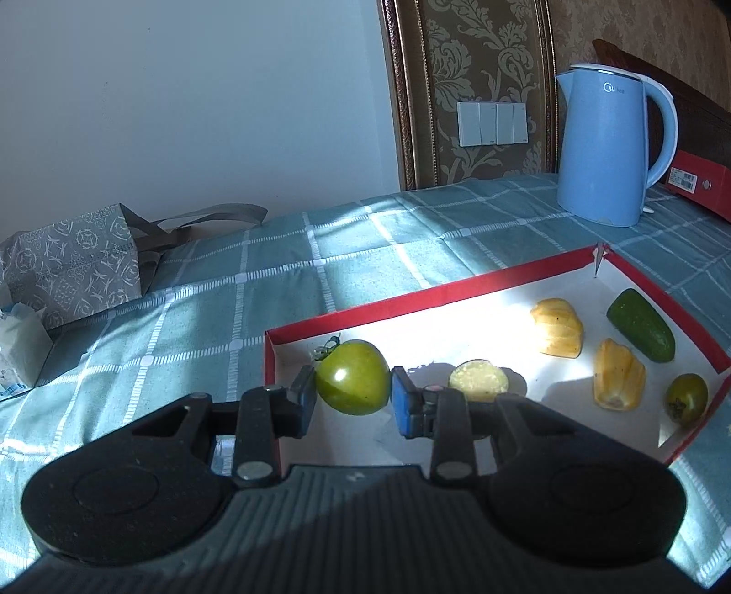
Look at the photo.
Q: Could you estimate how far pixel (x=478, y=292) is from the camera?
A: 25.4 cm
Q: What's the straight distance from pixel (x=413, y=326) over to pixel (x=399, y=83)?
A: 44.8 cm
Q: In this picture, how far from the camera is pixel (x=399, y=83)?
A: 49.2 cm
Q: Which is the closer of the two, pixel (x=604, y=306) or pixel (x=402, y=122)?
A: pixel (x=604, y=306)
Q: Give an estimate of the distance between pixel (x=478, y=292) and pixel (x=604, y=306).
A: 12.4 cm
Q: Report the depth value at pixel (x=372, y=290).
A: 31.8 cm
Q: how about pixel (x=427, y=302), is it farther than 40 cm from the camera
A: nope
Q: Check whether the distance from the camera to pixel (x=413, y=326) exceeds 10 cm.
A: yep
